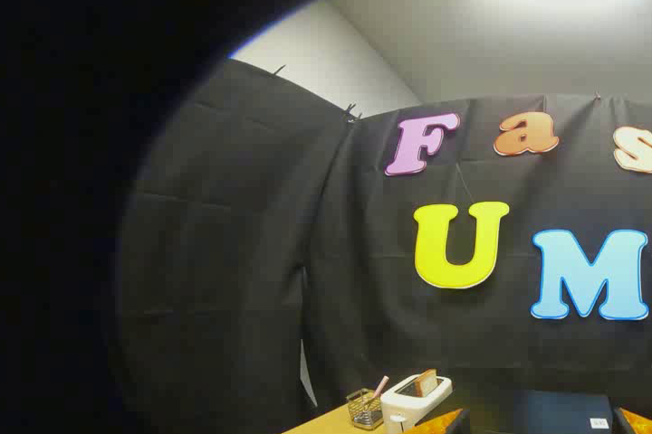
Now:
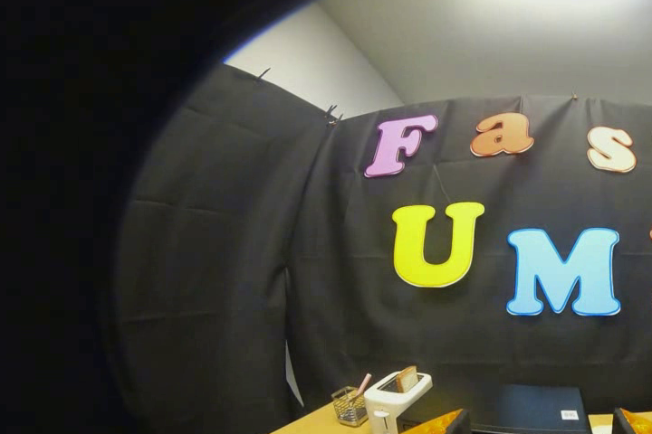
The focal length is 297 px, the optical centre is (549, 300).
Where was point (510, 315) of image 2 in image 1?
[534, 318]
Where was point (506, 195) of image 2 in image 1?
[531, 195]
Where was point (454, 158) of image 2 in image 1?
[476, 157]
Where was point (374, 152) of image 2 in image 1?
[395, 150]
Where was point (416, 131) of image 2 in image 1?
[437, 129]
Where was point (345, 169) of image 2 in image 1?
[365, 167]
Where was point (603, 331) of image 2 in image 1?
[630, 336]
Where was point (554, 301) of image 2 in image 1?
[580, 304]
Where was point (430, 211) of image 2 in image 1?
[453, 210]
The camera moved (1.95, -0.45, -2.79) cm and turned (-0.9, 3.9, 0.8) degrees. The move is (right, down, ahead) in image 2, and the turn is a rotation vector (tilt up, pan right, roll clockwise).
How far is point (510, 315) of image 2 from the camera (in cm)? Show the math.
In image 1: (534, 318)
Lens distortion: small
With the camera's turn undone = (534, 318) rotated by (0.9, -3.9, -0.8) degrees = (514, 314)
Parallax in x = 514 - 510 = 4 px, too small to triangulate
Estimated depth ≈ 91.8 cm
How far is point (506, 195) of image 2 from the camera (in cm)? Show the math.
In image 1: (531, 195)
Lens distortion: too large to triangulate
Estimated depth ≈ 90.5 cm
